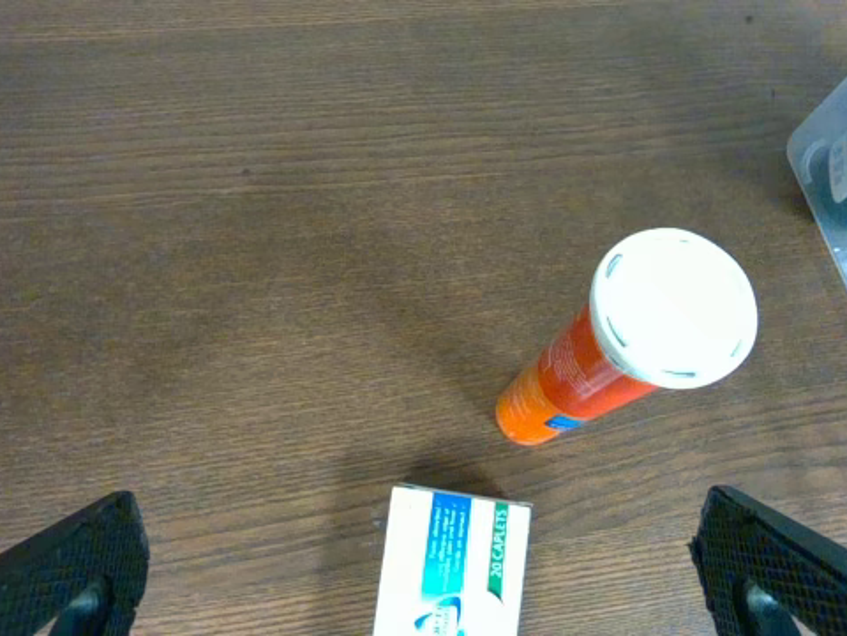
### To tap the white cap seen at [674, 311] on the edge nearest to the gripper, which edge should the gripper aim for, right or left as seen by the camera?
Left

### If the wrist camera were remounted upside down, on which side of the white cap seen at [674, 311] would the gripper show up in its photos, right or left?
Right

